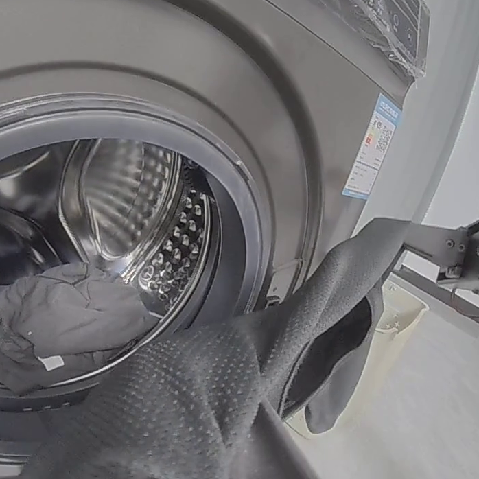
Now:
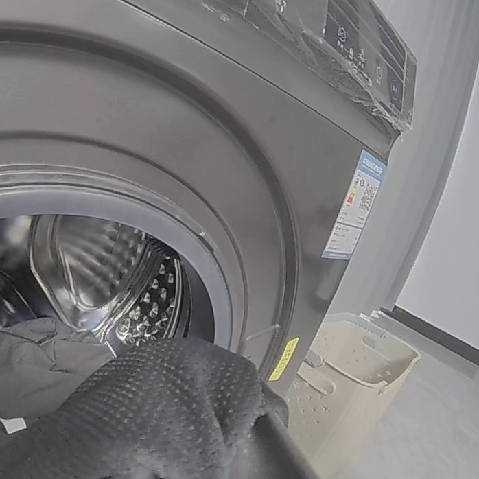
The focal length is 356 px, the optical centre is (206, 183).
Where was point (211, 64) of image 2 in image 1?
[249, 4]
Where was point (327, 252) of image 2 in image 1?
[347, 189]
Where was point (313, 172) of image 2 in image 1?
[336, 111]
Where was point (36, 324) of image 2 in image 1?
[67, 269]
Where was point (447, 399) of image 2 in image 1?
[452, 355]
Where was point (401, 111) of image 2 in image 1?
[416, 59]
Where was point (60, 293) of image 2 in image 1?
[84, 243]
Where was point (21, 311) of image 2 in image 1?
[49, 260]
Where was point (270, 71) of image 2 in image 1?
[299, 13]
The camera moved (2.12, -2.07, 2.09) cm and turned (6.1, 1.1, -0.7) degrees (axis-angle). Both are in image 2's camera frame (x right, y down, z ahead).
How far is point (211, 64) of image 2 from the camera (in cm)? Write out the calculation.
Same point in image 1: (249, 4)
Lens distortion: too large to triangulate
Estimated depth ≈ 19.5 cm
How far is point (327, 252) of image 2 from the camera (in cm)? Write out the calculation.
Same point in image 1: (347, 189)
Lens distortion: too large to triangulate
Estimated depth ≈ 33.2 cm
